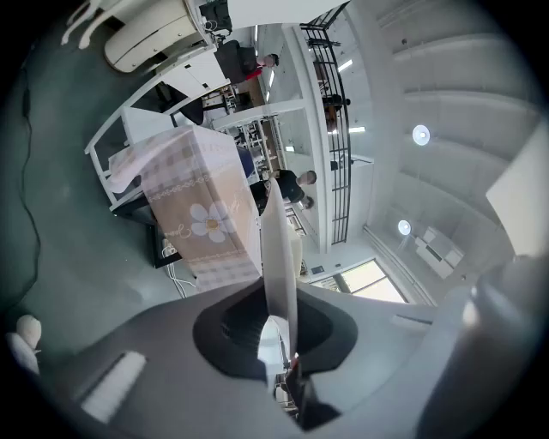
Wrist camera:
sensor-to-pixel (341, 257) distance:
4.74 metres.
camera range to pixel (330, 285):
4.19 metres.
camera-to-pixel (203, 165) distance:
0.33 metres.
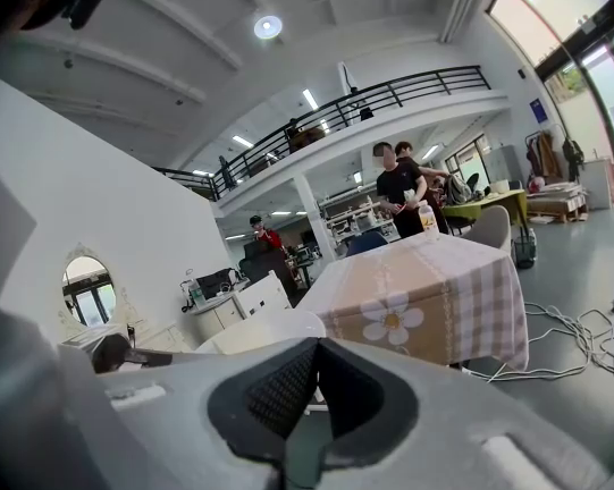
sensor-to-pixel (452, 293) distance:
0.34 metres.
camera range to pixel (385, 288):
0.45 metres.
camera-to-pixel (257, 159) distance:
3.78 metres.
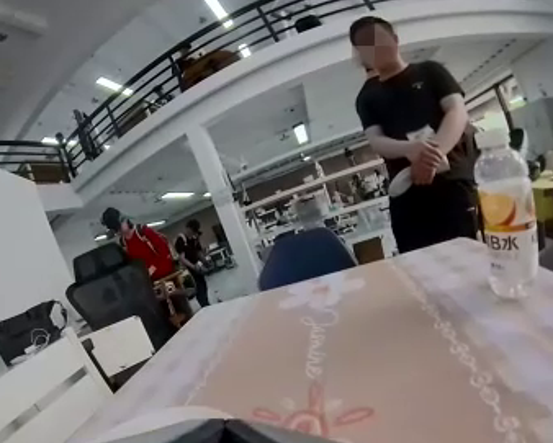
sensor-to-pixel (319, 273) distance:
0.92 metres.
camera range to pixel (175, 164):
3.66 metres.
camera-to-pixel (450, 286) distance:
0.33 metres.
